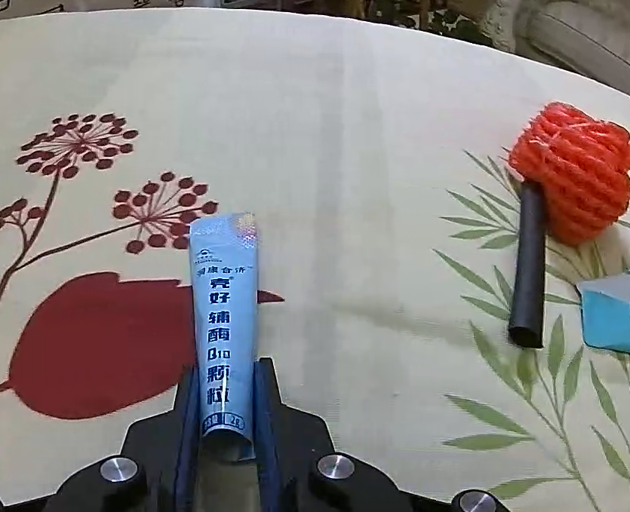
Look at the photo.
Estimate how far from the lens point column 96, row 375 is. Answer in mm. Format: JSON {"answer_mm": 120}
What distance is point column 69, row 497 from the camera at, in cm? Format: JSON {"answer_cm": 6.1}
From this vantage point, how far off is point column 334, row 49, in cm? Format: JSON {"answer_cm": 28.8}
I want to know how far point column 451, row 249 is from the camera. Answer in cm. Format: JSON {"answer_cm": 17.6}
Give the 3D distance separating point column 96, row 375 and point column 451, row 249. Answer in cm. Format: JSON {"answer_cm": 13.4}
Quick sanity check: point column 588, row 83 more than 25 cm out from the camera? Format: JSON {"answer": true}
